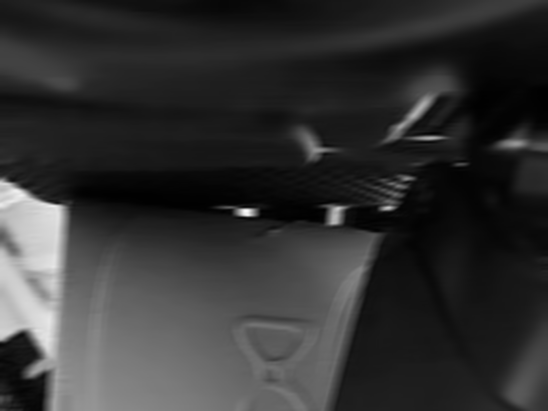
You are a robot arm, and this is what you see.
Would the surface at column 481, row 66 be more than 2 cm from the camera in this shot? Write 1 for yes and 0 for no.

1

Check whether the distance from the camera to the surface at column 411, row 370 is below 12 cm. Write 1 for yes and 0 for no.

1

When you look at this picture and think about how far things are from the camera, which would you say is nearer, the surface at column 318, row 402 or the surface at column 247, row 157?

the surface at column 247, row 157

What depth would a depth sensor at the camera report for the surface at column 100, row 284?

9 cm

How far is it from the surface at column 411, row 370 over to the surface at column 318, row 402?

3 cm

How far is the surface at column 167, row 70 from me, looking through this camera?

5 cm

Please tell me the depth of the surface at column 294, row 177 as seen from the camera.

9 cm

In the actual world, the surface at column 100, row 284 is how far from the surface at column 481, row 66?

6 cm

